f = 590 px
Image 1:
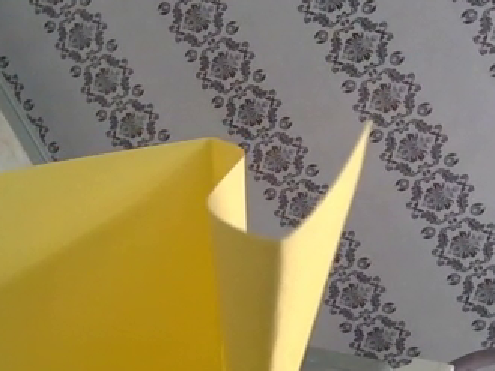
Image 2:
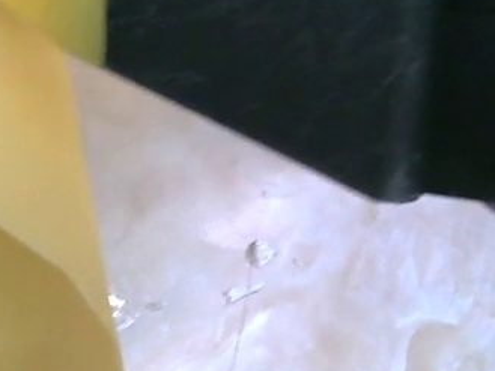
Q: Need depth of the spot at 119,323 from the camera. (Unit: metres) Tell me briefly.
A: About 0.113 m.
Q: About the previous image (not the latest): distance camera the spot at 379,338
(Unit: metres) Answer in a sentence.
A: It's 0.655 m away.
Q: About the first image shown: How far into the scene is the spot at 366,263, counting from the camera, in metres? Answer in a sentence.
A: The spot at 366,263 sits about 0.646 m away.
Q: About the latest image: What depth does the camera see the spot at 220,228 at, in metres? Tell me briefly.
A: 0.130 m, roughly.
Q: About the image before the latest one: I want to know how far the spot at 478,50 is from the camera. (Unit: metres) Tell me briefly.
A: Roughly 0.588 m from the viewpoint.
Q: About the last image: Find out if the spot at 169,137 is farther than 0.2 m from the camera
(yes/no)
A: No
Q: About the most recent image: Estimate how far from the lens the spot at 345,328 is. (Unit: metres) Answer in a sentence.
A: It's about 0.168 m away.
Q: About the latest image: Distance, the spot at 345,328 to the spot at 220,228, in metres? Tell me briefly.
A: Close to 0.060 m.
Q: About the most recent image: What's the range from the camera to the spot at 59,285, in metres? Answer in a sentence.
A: It's about 0.103 m away.
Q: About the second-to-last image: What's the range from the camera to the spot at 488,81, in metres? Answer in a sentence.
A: That's 0.590 m.
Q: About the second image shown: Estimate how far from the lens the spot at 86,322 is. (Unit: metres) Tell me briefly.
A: Roughly 0.107 m.
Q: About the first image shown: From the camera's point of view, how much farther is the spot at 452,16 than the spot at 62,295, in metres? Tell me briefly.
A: Roughly 0.463 m farther from the camera.
